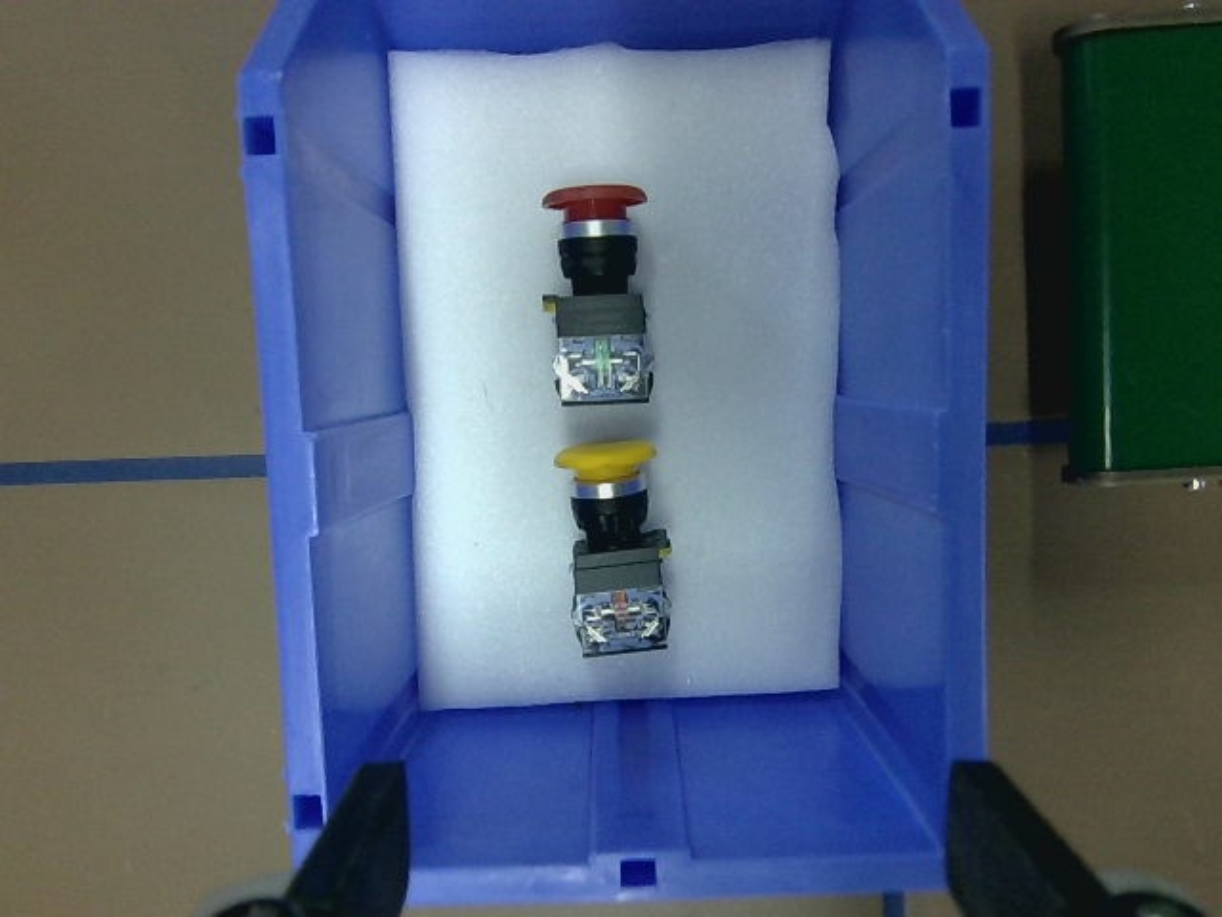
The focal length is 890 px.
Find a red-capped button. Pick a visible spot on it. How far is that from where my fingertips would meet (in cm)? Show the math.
Where the fingertips would meet: pixel (684, 779), depth ≈ 16.0 cm
Red-capped button: pixel (583, 201), depth ≈ 31.1 cm
Forward = object depth − fingertip depth = 31.1 − 16.0 = 15.1 cm
Right of the fingertips ≈ -2.4 cm
Down from the fingertips ≈ -14.9 cm
Straight-line distance = √(forward² + right² + down²) = √(15.1² + (-2.4)² + (-14.9)²) = 21.3 cm
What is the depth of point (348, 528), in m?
0.280
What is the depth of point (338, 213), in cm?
28.5
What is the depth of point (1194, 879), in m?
0.403
